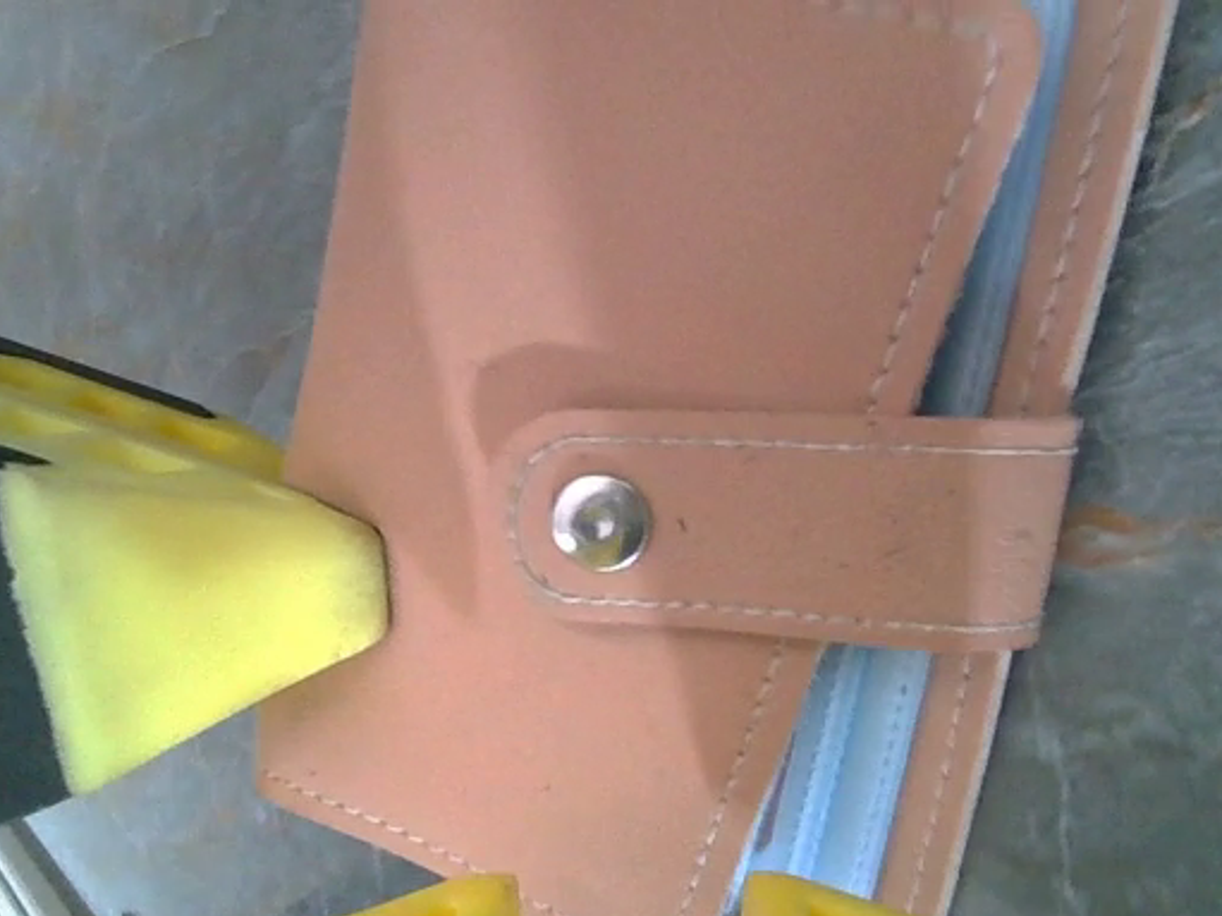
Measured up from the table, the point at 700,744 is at 21 millimetres.
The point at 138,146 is 0 millimetres above the table.
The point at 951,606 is 15 millimetres above the table.
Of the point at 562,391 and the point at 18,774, the point at 562,391 is lower.
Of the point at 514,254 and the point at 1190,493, the point at 1190,493 is lower.
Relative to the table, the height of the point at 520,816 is 27 millimetres.
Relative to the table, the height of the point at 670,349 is 25 millimetres.
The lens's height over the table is 94 millimetres.
